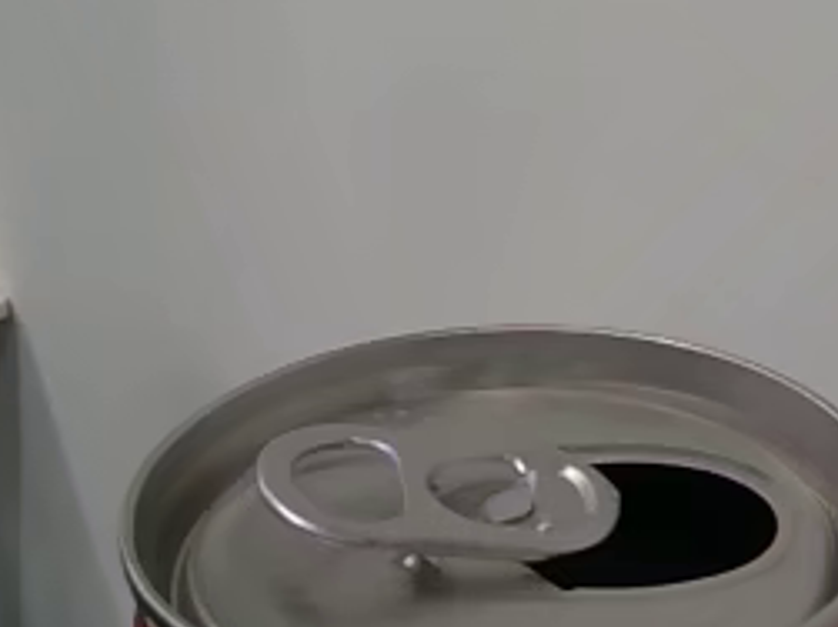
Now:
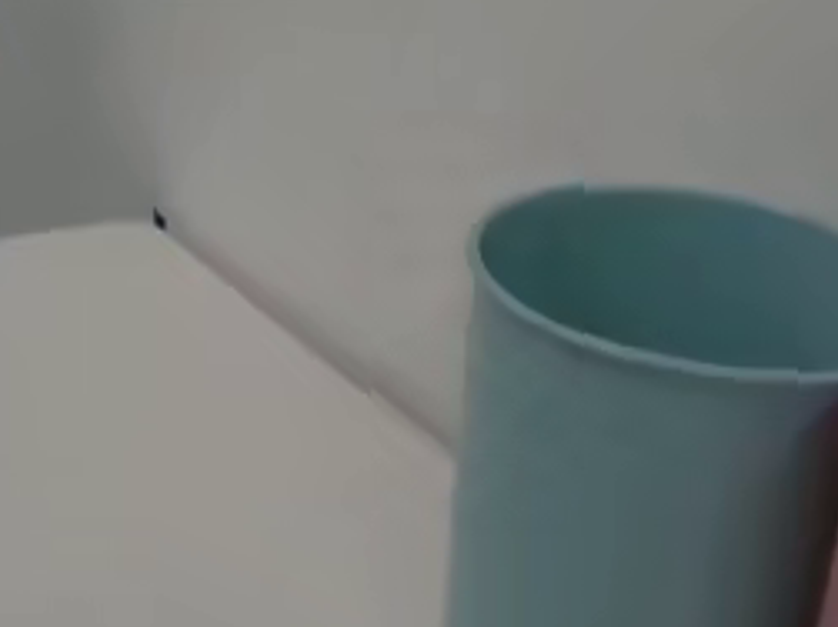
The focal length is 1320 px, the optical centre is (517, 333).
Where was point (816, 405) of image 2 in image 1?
out of view
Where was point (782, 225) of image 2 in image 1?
out of view
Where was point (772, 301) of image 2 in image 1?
out of view
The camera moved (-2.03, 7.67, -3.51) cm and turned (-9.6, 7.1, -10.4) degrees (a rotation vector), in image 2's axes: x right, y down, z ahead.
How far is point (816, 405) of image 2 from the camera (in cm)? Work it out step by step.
Match in image 1: out of view, so can't triangulate
Depth by eye ≈ 38.5 cm
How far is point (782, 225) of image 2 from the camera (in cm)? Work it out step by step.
Match in image 1: out of view, so can't triangulate
Depth by eye ≈ 51.1 cm
